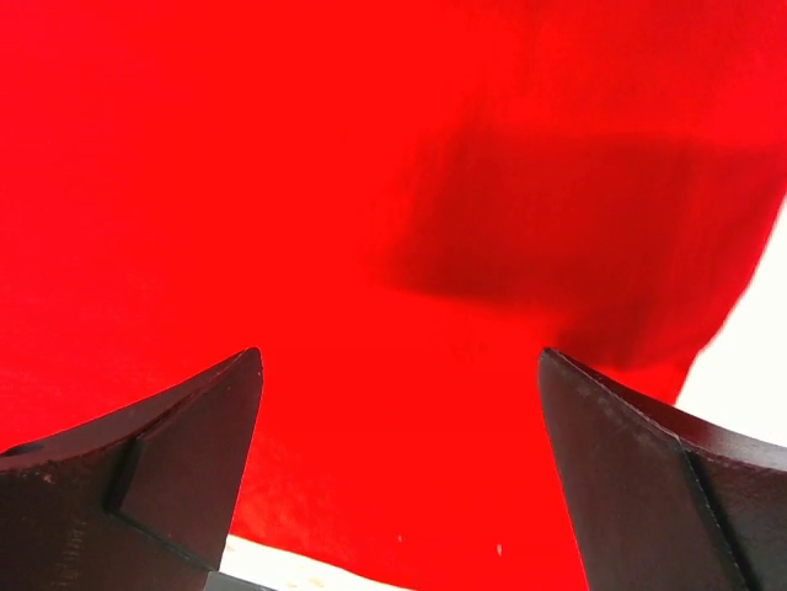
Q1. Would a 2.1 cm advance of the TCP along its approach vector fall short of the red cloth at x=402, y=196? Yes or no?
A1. yes

